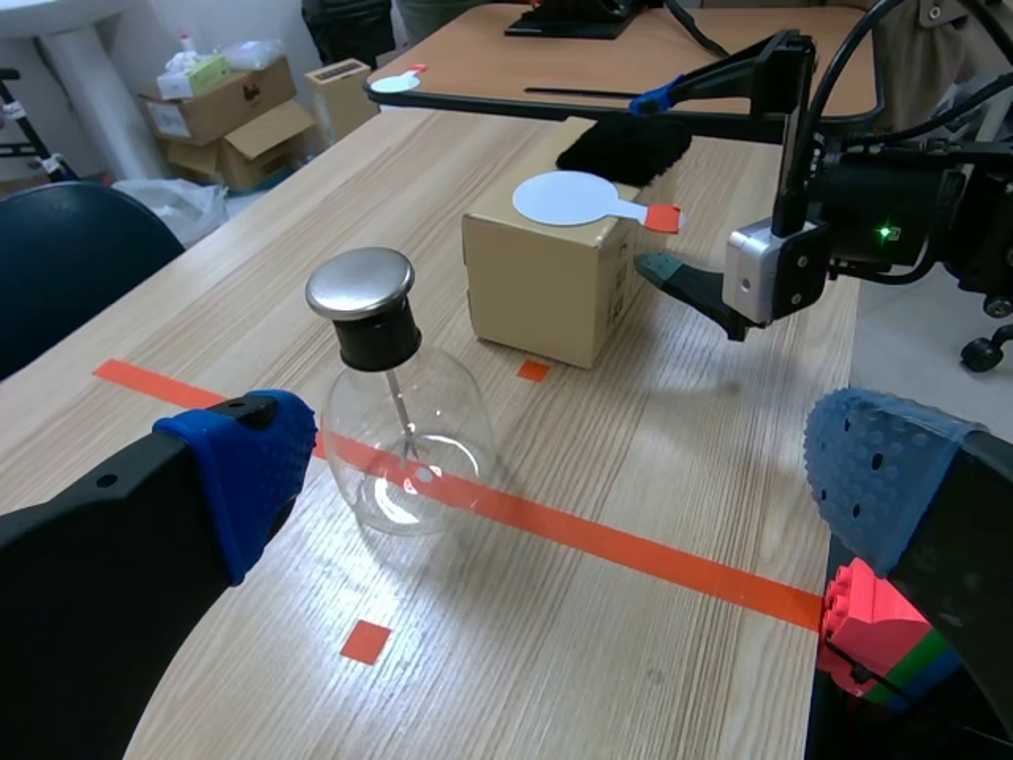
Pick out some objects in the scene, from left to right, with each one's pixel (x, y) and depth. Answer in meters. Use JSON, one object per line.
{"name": "dark blue chair", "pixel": [70, 250], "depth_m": 0.572}
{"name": "clear plastic bag", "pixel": [192, 211], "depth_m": 2.003}
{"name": "brown cardboard box", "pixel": [203, 119], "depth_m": 1.981}
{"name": "clear plastic bag", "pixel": [242, 56], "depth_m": 2.097}
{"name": "brown cardboard box", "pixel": [268, 144], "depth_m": 2.106}
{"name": "brown cardboard box", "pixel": [341, 105], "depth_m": 1.906}
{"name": "orange tape square", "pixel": [366, 642], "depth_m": 0.320}
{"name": "clear glass bottle", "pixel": [404, 421], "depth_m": 0.315}
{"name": "white paper disc", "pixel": [407, 81], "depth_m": 0.894}
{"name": "orange tape square", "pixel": [534, 371], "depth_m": 0.456}
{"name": "white paper disc", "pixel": [554, 198], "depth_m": 0.418}
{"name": "brown cardboard box", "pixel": [559, 293], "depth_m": 0.415}
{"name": "black fuzzy cloth", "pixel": [622, 148], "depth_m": 0.450}
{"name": "orange tape strip", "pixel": [665, 562], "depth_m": 0.340}
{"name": "red toy block", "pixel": [865, 616], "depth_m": 0.279}

